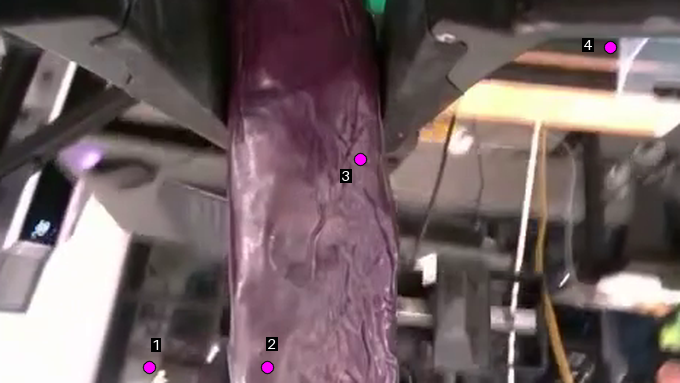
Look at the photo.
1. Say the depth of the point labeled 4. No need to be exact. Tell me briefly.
468 mm from the camera.
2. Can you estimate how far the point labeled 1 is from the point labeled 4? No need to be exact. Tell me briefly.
Around 3405 mm, point to point.
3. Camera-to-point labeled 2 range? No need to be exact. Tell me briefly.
It's about 78 mm away.
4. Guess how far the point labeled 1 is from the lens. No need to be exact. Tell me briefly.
Approximately 3170 mm.
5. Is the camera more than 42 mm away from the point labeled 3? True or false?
true
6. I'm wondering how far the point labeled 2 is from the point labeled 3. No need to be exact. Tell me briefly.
About 39 mm.
